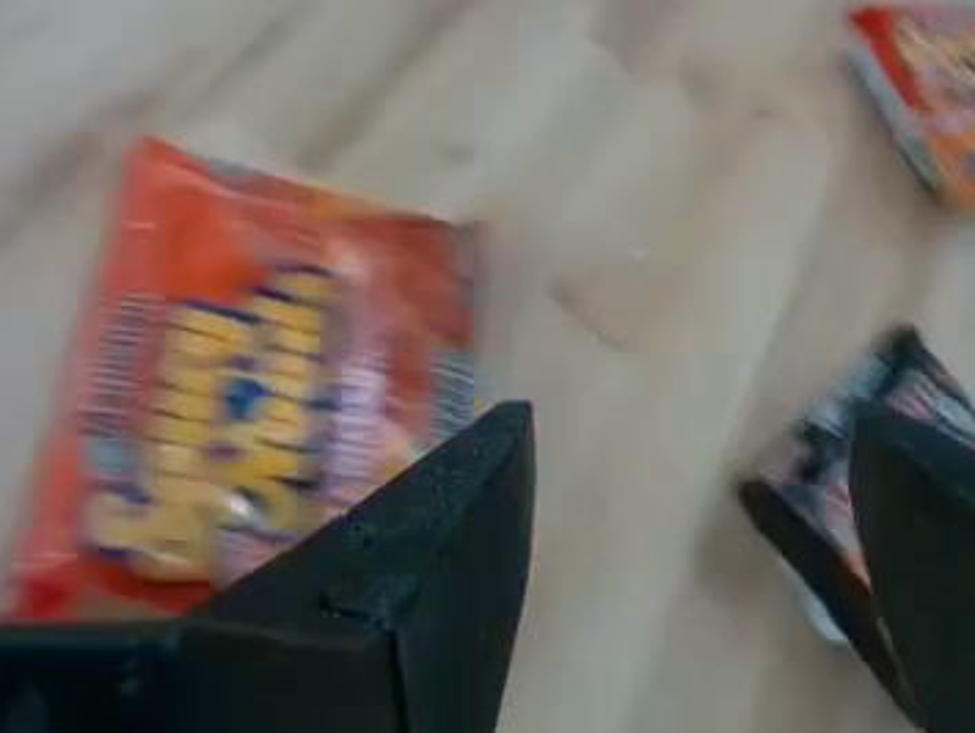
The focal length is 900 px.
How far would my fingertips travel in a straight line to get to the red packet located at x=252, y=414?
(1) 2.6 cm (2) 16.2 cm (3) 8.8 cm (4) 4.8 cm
(2) 16.2 cm

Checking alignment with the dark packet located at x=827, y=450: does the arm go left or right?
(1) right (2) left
(1) right

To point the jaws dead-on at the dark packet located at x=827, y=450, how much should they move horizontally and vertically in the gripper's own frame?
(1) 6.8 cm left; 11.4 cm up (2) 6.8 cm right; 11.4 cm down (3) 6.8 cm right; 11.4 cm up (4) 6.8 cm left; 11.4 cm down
(2) 6.8 cm right; 11.4 cm down

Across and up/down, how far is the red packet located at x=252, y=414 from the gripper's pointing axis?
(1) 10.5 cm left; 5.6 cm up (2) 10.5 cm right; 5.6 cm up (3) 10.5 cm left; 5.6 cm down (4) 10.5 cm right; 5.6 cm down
(3) 10.5 cm left; 5.6 cm down

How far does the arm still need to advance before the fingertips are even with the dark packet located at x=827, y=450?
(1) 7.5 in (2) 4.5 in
(1) 7.5 in

